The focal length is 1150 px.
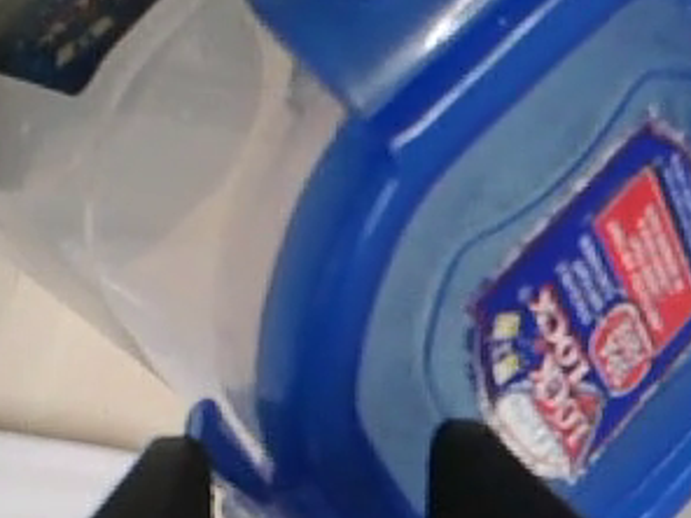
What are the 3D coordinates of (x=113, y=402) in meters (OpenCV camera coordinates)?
(-0.064, 0.040, 0.315)

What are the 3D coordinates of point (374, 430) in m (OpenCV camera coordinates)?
(0.003, 0.017, 0.112)

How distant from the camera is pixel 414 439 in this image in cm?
11.6

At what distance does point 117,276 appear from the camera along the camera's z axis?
146 millimetres

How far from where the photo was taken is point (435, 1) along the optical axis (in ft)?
0.326

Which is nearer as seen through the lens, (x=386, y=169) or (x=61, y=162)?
(x=386, y=169)

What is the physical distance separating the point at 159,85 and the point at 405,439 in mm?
56

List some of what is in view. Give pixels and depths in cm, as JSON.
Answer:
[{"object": "lid", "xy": [575, 197], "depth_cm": 11.8}]

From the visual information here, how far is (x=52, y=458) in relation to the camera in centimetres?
30.2

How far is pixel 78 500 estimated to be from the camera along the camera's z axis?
12.42 inches

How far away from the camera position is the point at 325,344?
0.105 m

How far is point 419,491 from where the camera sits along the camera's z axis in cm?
11.8

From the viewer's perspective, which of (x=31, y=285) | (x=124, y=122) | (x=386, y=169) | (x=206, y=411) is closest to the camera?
(x=386, y=169)

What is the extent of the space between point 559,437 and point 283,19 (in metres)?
0.062

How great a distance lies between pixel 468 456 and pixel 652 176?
0.127ft

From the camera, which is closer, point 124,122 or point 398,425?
point 398,425

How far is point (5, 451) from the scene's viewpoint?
292 mm

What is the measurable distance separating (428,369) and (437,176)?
0.021 meters
